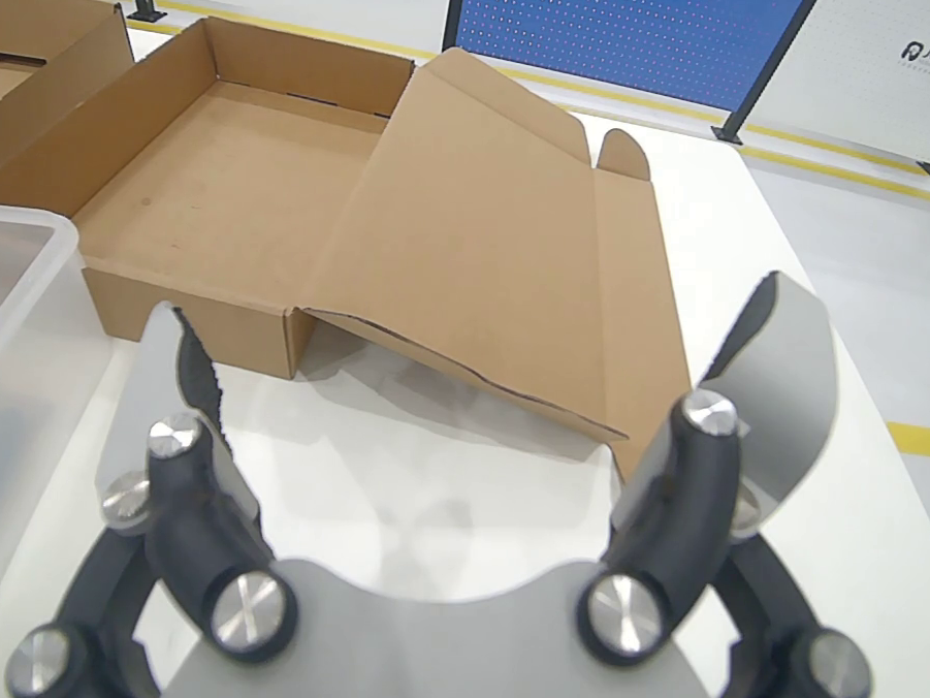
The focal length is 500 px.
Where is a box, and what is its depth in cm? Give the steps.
Pixel: (244, 182)
Endpoints: (51, 128), (673, 298)
Apparent span = sqrt((673 - 51)^2 + (298 - 128)^2) = 645 px
Real span ≈ 48.4 cm
Distance = focal length * real span / apparent span = 500 * 48.4 / 645 = 37.5 cm
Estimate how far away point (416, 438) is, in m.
0.29
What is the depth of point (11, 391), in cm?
20.4
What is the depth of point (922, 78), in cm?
216.2
